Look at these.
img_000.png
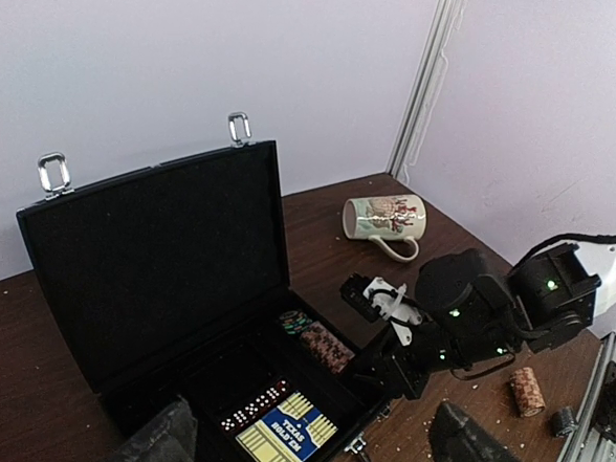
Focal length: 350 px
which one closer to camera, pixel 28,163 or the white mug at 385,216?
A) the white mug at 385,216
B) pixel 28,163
B
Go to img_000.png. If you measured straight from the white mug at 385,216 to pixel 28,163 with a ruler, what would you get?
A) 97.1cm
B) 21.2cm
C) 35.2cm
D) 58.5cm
D
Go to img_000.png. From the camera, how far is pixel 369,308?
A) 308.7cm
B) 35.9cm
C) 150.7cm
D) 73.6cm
B
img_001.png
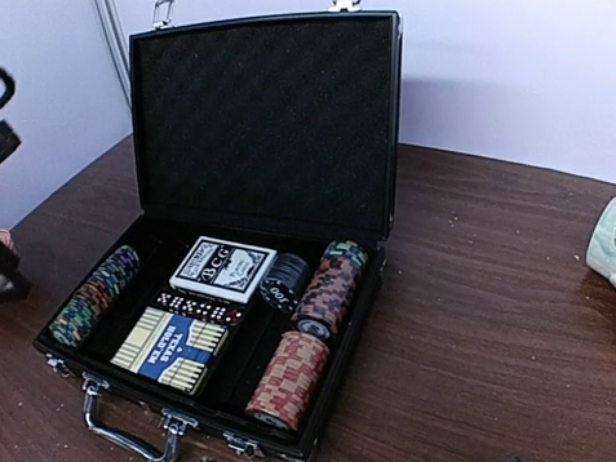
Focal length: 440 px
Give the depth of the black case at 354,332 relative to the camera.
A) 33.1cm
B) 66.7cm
A
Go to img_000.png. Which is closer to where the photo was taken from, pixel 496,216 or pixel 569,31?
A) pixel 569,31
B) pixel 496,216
A
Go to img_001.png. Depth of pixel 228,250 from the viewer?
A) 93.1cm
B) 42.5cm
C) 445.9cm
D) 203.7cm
B
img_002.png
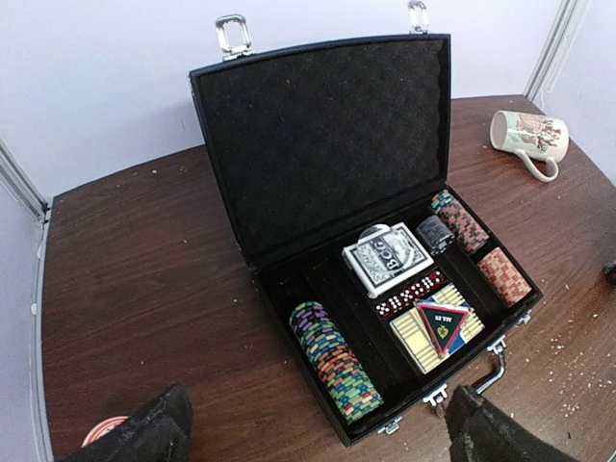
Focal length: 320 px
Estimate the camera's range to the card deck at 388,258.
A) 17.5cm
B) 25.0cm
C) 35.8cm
C
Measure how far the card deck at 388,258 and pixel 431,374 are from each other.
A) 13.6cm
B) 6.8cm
A
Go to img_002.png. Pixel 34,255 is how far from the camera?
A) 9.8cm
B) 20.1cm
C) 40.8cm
C
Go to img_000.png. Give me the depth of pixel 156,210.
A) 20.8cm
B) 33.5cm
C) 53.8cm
B
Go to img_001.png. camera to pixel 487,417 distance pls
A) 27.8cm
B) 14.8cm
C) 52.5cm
A
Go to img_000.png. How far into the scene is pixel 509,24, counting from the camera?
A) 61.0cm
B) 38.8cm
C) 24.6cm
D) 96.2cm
A
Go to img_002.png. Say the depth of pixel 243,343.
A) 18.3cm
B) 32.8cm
B
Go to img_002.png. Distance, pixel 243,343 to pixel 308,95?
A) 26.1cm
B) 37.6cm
A
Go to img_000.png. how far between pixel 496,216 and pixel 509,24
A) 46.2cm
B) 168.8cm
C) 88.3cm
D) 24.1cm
A
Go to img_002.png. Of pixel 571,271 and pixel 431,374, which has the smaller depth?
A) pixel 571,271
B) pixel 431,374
B
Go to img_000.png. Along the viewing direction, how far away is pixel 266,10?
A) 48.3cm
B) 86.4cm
A
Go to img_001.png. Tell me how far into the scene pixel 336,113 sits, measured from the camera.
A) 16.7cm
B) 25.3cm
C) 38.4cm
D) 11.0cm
C
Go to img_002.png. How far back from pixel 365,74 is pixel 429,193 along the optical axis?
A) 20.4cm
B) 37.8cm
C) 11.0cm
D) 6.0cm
C
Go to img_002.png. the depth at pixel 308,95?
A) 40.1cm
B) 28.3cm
B
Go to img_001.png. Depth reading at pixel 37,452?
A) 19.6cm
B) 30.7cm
B
